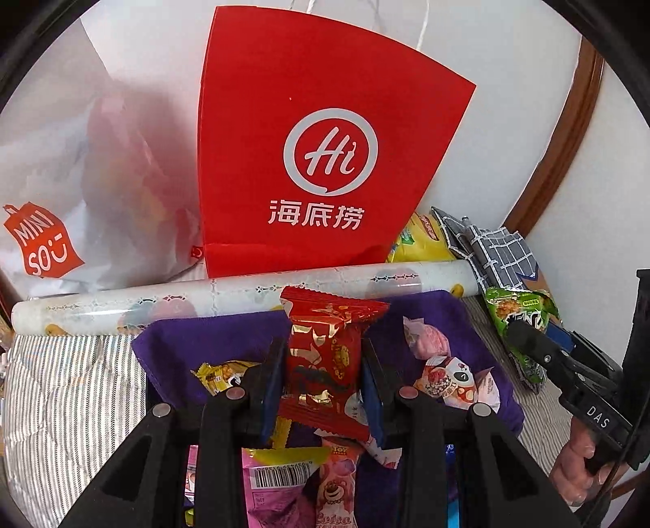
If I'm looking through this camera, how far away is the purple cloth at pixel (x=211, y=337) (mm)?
192 mm
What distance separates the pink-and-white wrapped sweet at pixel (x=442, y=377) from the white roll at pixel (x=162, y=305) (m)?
0.244 m
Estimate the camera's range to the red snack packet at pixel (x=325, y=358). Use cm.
9.8 cm
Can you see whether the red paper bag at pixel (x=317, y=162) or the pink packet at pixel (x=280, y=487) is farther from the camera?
The red paper bag
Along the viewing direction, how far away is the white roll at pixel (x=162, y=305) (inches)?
7.1 in
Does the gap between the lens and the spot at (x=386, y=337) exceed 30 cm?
No
